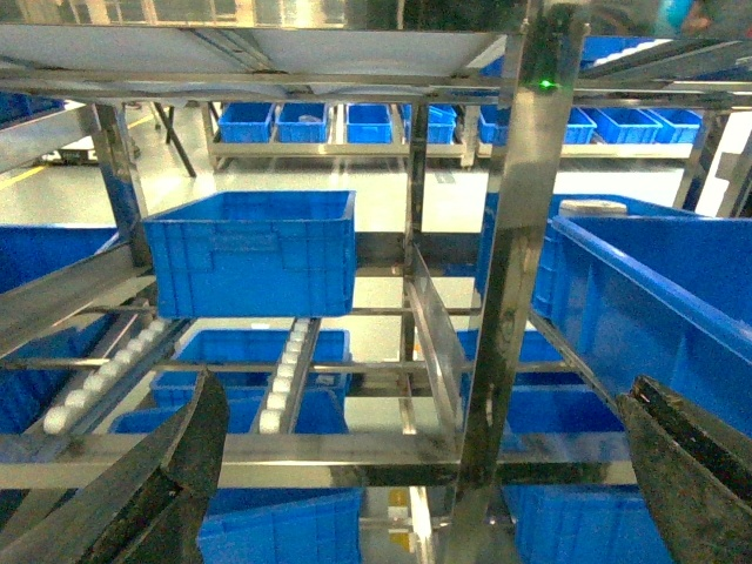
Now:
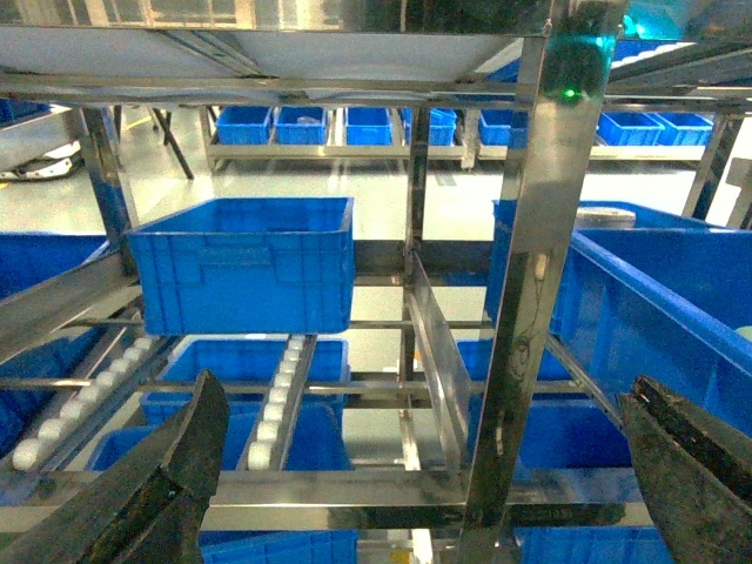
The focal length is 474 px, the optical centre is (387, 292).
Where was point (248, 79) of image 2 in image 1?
[258, 74]
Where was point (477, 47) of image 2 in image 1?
[467, 44]
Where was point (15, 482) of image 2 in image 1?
[48, 444]
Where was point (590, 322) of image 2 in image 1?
[578, 304]
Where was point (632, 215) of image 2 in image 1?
[623, 207]
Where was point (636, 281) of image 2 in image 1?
[617, 260]
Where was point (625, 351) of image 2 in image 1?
[609, 327]
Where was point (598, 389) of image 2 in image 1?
[586, 367]
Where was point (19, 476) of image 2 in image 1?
[50, 439]
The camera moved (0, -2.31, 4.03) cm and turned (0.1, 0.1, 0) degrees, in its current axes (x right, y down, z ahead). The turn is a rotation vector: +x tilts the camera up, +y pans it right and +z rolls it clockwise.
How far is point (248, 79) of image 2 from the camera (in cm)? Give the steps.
In image 1: (258, 74)
Lens distortion: small
Without the rotation = (258, 74) rotated by (-0.1, -0.1, 0) degrees = (257, 75)
Shift in x = 257 - 248 = 9 px, too small to triangulate
Estimated depth ≈ 47.4 cm
